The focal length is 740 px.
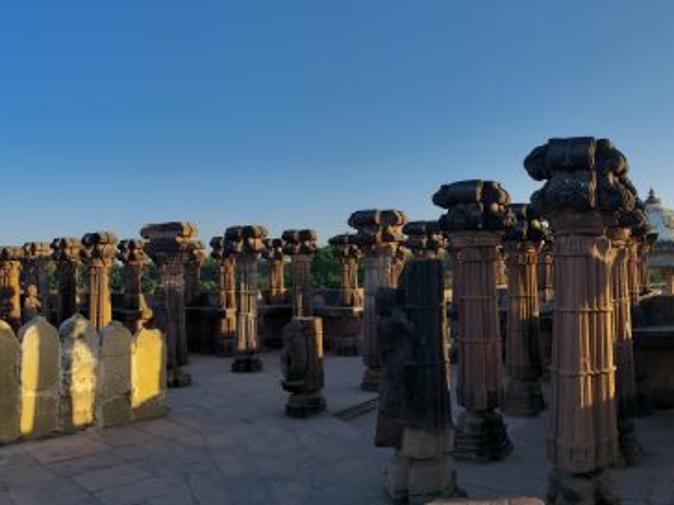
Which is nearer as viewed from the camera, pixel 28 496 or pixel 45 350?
pixel 28 496

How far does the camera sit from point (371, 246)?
14.4 m

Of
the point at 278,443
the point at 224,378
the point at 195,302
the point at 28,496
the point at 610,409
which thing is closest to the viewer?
the point at 610,409

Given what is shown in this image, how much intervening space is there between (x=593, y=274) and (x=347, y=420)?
706 centimetres

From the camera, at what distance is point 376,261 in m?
14.5

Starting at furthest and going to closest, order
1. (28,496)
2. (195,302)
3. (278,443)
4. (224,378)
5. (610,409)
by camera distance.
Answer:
(195,302) → (224,378) → (278,443) → (28,496) → (610,409)

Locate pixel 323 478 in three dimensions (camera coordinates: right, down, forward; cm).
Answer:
(-15, 275, 907)

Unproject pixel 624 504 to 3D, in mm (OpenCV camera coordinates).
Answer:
(3054, 2671, 7584)

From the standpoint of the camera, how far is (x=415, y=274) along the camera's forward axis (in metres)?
7.70

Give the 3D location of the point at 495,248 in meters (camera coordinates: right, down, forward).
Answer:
(2.07, -0.05, 9.48)

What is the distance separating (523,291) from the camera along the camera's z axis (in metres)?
12.4

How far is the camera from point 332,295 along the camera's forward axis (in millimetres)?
26274

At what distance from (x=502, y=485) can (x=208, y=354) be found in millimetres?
15447

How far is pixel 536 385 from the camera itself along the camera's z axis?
1233 centimetres

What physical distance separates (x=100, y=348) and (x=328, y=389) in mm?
5354

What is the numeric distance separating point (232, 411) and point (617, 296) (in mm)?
7119

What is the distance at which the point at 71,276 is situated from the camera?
22.0 metres

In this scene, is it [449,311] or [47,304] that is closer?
[449,311]

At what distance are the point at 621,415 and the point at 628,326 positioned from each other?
53.6 inches

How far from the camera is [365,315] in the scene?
15.5 meters

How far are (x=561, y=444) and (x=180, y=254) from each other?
13.9m

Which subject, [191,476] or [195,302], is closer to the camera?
[191,476]

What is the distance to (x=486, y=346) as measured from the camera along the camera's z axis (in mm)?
9765
